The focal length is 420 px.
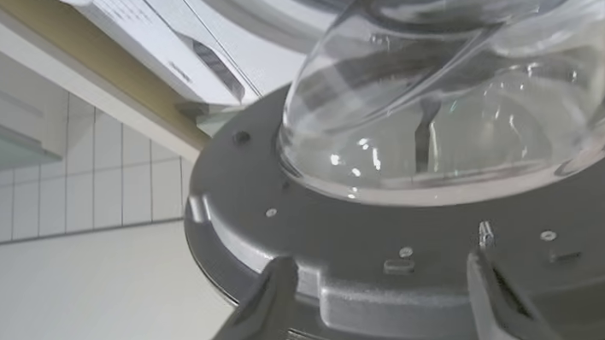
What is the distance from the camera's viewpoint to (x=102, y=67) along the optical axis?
0.55 m

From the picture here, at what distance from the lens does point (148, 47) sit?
21.83 inches

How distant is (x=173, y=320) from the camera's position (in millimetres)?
1099

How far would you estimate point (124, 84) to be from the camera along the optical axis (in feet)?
1.91

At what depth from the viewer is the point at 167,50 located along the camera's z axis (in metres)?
0.56

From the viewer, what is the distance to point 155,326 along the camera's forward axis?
1.10m

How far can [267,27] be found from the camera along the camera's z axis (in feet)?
1.59

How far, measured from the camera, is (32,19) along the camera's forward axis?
0.47 m

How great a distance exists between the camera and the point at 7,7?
0.45m
